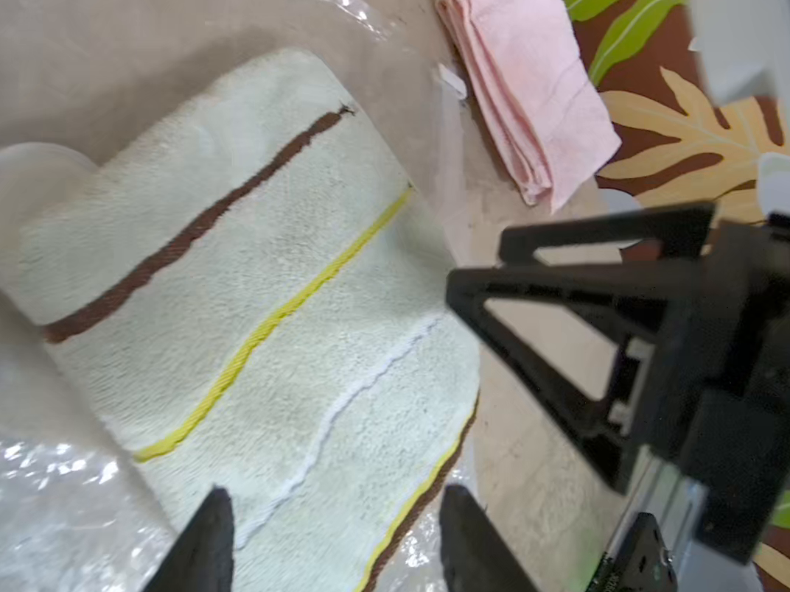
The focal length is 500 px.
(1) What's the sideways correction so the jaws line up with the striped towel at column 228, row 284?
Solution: 0.044 m to the left
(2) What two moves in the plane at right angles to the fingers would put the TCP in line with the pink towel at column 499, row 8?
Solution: 0.122 m to the right; 0.061 m up
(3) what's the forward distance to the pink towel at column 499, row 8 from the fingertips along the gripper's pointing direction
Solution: 0.361 m
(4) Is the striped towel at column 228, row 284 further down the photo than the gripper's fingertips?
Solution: no
